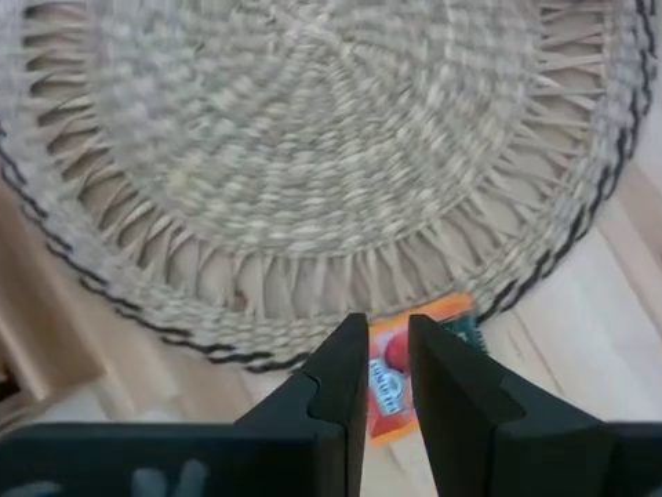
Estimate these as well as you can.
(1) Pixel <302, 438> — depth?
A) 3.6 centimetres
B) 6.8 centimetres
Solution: A)
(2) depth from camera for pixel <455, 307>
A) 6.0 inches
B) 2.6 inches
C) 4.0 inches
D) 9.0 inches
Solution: D)
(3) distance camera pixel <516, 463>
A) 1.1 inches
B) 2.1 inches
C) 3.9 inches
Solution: B)
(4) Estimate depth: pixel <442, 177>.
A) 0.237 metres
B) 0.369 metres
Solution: A)
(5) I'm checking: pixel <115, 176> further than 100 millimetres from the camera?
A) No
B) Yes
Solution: B)
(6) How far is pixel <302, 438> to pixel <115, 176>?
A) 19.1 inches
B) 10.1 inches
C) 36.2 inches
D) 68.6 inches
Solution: B)
